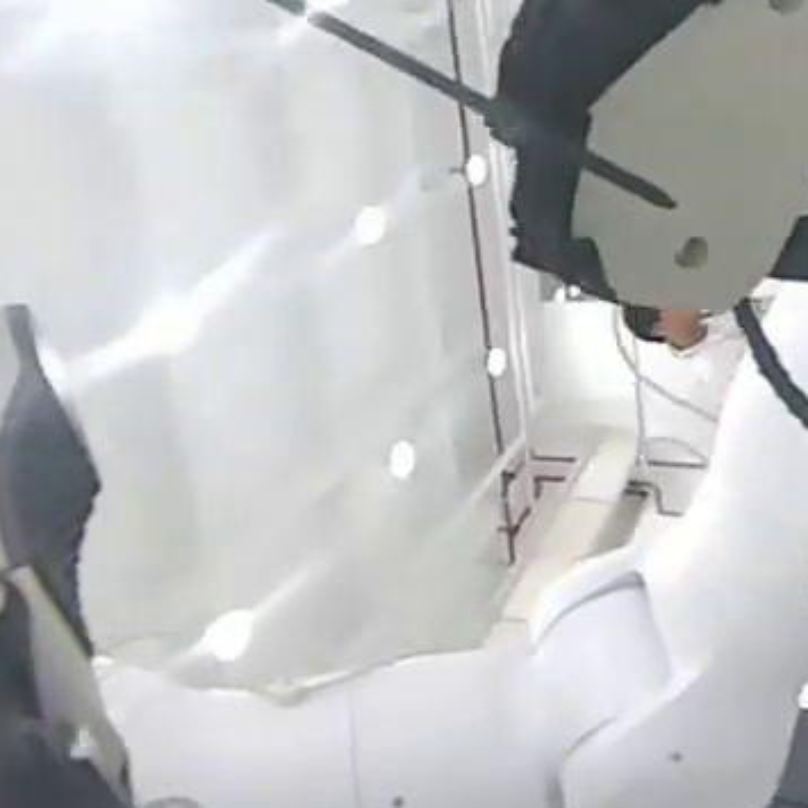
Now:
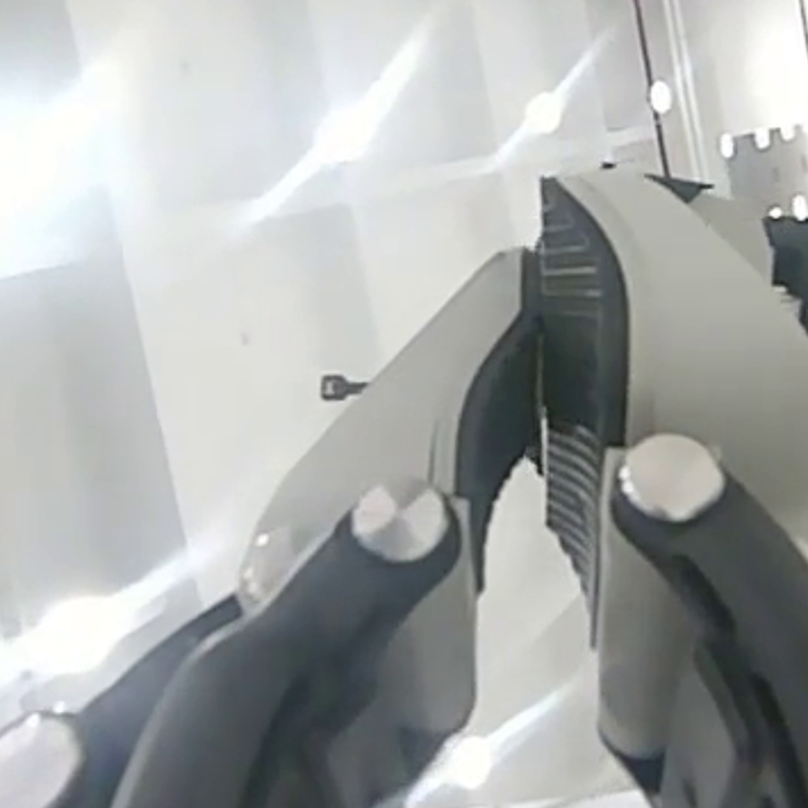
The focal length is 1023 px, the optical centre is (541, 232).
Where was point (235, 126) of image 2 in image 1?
out of view
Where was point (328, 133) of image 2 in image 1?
out of view
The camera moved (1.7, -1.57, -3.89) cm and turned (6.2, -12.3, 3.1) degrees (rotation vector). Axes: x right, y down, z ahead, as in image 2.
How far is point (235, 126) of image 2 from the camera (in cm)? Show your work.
Match in image 1: out of view, so can't triangulate
Depth ~ 522.5 cm
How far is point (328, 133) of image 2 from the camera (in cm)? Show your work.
Match in image 1: out of view, so can't triangulate
Depth ~ 560.8 cm
